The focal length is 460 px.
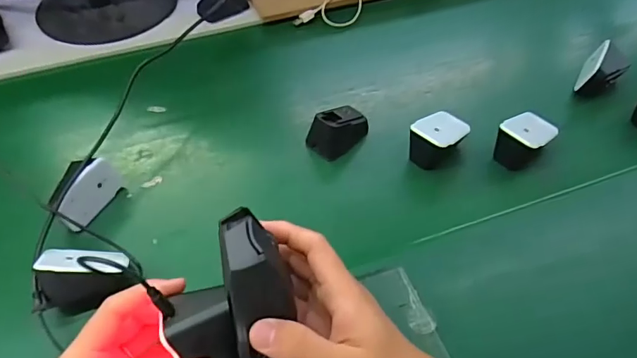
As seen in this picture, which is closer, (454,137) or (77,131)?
(454,137)

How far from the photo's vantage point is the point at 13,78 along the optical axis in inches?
21.04

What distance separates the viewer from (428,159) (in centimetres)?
47.3

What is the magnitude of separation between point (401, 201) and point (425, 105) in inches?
5.35

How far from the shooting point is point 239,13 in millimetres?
646

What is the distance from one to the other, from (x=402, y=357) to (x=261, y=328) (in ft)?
0.287

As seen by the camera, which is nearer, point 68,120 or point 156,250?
point 156,250

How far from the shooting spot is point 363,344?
27.1cm

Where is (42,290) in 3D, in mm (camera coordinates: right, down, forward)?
(-225, 91, 373)

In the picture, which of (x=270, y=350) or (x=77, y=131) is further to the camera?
(x=77, y=131)

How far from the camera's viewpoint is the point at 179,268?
41.8 cm

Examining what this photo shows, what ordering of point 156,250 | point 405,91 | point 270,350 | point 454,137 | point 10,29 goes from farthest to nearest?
point 10,29 → point 405,91 → point 454,137 → point 156,250 → point 270,350

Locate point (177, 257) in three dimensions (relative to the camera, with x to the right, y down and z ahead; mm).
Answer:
(-131, 73, 424)

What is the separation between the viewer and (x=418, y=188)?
1.615 feet

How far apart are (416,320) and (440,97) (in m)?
0.291

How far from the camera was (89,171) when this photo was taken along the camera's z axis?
43.4cm

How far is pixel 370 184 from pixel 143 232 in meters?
0.235

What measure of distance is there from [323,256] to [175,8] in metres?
0.509

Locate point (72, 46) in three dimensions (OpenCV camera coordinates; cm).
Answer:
(-32.5, -17.6, 60.7)

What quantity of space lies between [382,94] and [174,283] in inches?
14.10

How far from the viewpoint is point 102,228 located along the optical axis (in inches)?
17.30

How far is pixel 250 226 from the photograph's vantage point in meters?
0.261

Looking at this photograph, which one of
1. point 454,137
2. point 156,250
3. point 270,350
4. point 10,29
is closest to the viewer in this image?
point 270,350
